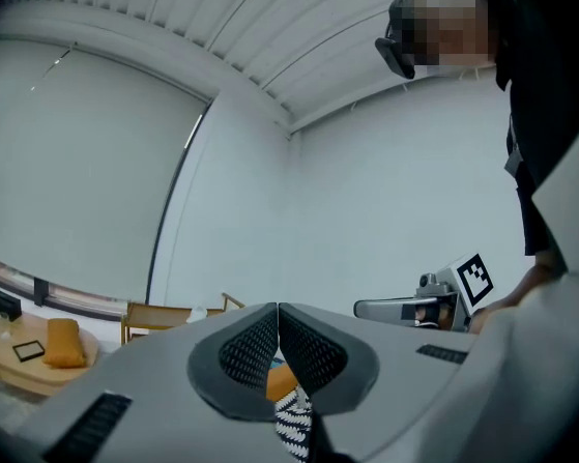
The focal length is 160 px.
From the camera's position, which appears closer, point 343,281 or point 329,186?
point 343,281

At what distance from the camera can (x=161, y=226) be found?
94.9cm

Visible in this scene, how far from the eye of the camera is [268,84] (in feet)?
4.422

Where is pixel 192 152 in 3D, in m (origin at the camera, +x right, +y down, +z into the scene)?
(-0.751, -0.615, 1.004)

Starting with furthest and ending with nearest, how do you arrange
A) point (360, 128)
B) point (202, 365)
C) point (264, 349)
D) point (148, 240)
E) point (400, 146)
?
point (360, 128), point (400, 146), point (148, 240), point (264, 349), point (202, 365)

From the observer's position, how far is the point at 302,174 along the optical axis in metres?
1.669

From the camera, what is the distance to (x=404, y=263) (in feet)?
3.040

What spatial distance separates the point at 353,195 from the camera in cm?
126.3

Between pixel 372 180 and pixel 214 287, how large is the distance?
153.4cm

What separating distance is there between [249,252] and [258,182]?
68.2 centimetres

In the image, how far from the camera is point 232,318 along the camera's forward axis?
3.08 inches

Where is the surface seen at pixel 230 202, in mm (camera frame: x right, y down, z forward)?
(-498, -246, 1250)

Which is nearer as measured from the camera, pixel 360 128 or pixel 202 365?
pixel 202 365

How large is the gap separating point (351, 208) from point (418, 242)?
1.864ft

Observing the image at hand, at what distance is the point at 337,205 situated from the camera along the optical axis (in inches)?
52.80

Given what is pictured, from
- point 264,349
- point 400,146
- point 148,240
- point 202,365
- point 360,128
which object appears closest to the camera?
point 202,365

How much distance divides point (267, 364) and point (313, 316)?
0.151 ft

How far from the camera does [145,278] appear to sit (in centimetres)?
84.1

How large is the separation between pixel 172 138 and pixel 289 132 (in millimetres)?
1406

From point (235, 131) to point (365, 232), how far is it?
1477 mm

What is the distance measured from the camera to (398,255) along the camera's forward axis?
3.164 ft

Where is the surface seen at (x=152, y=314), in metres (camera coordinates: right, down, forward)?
(-0.763, 0.479, 0.641)
